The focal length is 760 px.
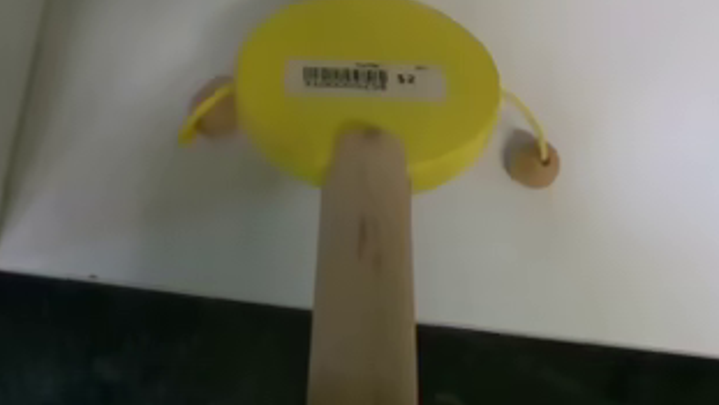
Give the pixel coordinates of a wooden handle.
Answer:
(364, 313)

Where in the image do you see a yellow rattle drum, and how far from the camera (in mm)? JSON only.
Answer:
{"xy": [364, 89], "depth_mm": 142}

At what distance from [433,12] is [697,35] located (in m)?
0.084

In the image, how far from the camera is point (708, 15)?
201 millimetres

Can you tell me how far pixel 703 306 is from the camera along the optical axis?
18.7 centimetres

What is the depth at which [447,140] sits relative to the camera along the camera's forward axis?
5.36 inches

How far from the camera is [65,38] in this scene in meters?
0.156

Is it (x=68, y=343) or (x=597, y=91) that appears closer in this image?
(x=597, y=91)

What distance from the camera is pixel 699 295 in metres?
0.187

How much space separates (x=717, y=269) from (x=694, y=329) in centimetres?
1.7

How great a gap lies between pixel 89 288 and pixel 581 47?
0.533 feet

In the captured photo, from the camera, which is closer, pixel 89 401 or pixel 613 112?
pixel 613 112

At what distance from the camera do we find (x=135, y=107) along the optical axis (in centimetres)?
15.8

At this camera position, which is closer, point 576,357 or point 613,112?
point 613,112

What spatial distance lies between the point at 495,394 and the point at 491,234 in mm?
110

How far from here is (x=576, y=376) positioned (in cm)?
27.5

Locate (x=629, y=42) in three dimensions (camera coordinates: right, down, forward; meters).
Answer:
(0.070, -0.041, 0.193)

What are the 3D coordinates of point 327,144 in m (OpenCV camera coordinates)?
(-0.006, -0.010, 0.132)

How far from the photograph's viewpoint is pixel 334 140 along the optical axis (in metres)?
0.133
